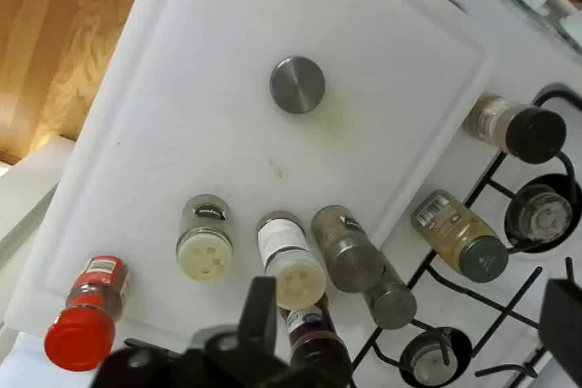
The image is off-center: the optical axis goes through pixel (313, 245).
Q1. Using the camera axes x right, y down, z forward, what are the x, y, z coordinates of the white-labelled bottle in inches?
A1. (-0.8, 0.2, 15.2)

